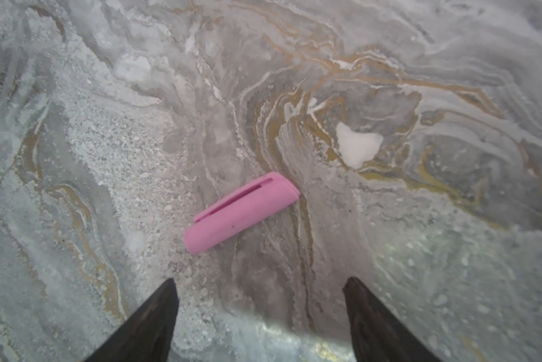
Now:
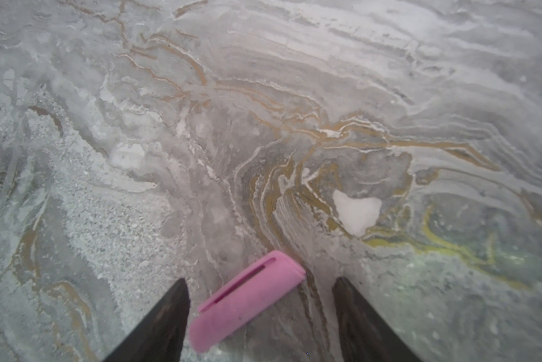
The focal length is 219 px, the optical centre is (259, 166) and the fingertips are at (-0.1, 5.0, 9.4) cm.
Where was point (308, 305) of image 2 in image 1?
[297, 226]
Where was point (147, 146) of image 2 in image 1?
[153, 60]
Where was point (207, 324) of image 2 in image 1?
[201, 232]
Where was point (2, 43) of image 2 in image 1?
out of view
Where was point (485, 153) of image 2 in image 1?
[494, 100]
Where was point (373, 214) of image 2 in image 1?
[373, 149]
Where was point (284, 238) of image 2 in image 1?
[283, 163]
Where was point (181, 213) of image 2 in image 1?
[184, 131]
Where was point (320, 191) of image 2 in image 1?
[325, 122]
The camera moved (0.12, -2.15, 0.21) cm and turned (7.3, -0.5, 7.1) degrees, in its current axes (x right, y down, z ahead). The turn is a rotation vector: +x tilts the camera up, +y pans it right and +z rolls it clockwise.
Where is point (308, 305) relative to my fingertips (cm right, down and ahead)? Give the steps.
In image 1: (297, 226)
Lens distortion: small
Without the rotation = (297, 226) rotated by (-7.3, 0.5, -7.1) degrees = (310, 252)
Shift in y = 252 - 305 = -53 px
Pixels from centre = 252 - 166 = 86 px
Depth = (focal length × move down - pixels from centre × move ahead) / shift = (219 × (-2.15) - 86 × 0.21) / (-53) = (-470.85 - 18.06) / (-53) = -488.91 / (-53) = 9.2 cm
Right of the camera ≈ 2.0 cm
Down from the camera ≈ 5.5 cm
Offset = (right, down, depth) - fingertips = (2.0, 5.5, 9.2) - (-0.1, 5.0, 9.4) = (2.1, 0.5, -0.2) cm
Would closing now pinch that exact spot? maybe
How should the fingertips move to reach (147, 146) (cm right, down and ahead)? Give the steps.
In image 1: (153, 60)
Lens distortion: small, but non-square pixels can throw off triangulation
Depth by eye ≈ 12.9 cm
Right of the camera = (x - centre x) × depth / focal length = (147 - 259) × 12.9 / 219 = -6.6 cm
Down from the camera = (y - centre y) × depth / focal length = (146 - 166) × 12.9 / 219 = -1.2 cm
Offset = (right, down, depth) - fingertips = (-6.6, -1.2, 12.9) - (-0.1, 5.0, 9.4) = (-6.5, -6.2, 3.5) cm
Would closing now pinch that exact spot? no
